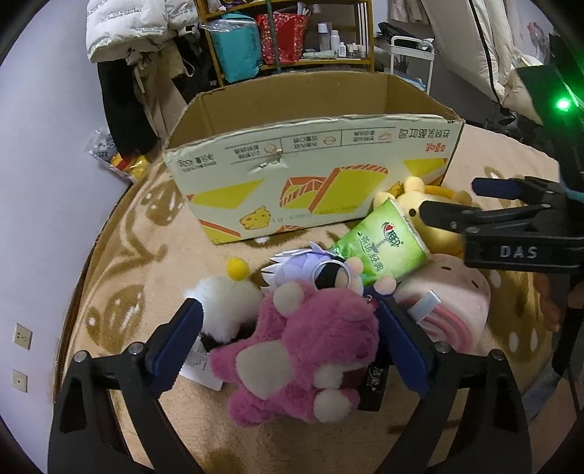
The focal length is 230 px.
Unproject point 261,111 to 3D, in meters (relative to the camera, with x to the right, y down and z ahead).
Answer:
(-0.033, -0.156, 0.246)

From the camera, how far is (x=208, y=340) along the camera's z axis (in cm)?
13.6

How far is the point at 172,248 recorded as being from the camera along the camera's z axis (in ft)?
0.77

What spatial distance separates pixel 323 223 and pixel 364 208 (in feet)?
0.14

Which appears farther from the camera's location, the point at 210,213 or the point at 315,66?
the point at 315,66

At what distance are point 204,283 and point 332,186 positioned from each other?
0.12 metres

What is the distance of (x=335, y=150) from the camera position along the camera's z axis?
0.15 m

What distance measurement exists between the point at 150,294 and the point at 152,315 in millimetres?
27

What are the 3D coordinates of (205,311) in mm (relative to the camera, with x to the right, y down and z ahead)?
(-55, 48, 135)

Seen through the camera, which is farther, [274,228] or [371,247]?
[274,228]

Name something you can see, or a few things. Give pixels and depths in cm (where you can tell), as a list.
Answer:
- pink bear (303, 350)
- cardboard box (314, 175): 16.5 cm

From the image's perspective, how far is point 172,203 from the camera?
288 mm

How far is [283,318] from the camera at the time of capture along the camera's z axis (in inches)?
3.94

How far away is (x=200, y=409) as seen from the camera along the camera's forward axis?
135 mm

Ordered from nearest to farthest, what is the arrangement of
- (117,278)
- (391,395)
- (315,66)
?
(391,395) → (117,278) → (315,66)

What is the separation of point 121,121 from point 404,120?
988 mm

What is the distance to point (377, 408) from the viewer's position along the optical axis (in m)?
0.11

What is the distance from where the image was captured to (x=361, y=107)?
25.4 cm
